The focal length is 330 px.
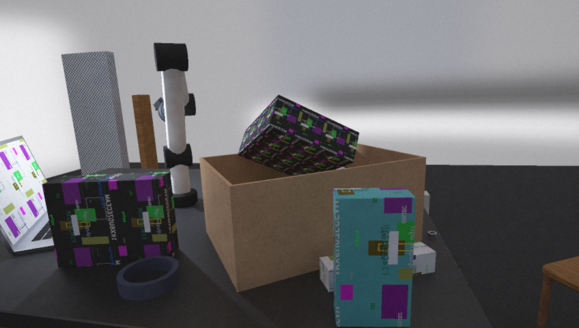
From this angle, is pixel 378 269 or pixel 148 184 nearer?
pixel 378 269

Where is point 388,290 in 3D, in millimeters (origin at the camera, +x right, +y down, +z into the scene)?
(124, 158, 409)

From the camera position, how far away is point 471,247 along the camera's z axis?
91.74 inches

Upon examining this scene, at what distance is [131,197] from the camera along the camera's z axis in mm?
577

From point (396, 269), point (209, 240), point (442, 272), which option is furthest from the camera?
point (209, 240)

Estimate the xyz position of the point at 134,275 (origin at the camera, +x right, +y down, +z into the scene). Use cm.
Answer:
(-26.3, 19.0, 55.8)

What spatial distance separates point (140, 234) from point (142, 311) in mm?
159

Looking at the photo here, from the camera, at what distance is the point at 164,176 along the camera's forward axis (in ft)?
1.958

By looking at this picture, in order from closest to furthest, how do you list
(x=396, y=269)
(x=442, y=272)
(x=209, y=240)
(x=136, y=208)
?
(x=396, y=269)
(x=442, y=272)
(x=136, y=208)
(x=209, y=240)

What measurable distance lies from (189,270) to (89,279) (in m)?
0.167

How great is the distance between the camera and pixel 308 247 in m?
0.547

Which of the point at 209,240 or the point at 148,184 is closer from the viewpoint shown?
the point at 148,184

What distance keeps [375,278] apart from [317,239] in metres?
0.157

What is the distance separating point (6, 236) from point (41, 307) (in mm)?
256

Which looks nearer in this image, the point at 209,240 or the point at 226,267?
the point at 226,267

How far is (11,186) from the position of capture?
735 millimetres

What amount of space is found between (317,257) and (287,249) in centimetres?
6.1

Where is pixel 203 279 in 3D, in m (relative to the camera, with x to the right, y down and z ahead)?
(-0.144, 0.192, 0.547)

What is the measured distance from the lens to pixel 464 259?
85.69 inches

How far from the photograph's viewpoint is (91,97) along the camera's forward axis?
6.089 ft

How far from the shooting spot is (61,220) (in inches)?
22.92

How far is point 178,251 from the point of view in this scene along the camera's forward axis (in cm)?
65.0

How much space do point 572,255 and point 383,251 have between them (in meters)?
2.547
